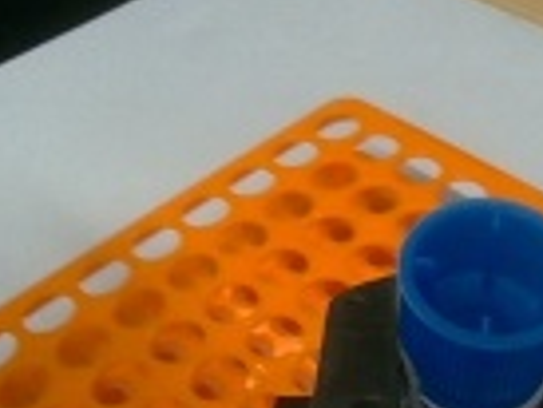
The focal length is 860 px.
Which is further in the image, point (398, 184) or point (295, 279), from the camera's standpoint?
point (398, 184)

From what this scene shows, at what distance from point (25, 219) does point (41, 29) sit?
26.41 inches

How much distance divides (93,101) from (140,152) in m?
0.061

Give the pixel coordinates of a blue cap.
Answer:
(493, 299)

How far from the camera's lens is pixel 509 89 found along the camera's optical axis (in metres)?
0.437

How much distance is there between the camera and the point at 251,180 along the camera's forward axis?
364 millimetres

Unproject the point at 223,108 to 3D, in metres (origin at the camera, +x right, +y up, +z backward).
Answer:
(-0.023, 0.048, -0.466)

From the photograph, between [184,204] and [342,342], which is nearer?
[342,342]

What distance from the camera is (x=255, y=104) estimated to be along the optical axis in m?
0.465

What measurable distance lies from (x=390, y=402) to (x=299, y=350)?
197 millimetres

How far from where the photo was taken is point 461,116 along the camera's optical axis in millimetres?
427

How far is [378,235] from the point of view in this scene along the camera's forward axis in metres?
0.301

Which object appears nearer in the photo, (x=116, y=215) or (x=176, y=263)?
(x=176, y=263)

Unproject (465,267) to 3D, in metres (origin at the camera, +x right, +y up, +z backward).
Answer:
(0.016, -0.005, -0.069)

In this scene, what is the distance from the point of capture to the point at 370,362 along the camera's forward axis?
3.16 inches

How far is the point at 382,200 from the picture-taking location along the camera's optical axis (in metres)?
0.323

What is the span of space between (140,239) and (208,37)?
0.226 metres

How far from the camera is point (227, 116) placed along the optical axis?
1.512 feet
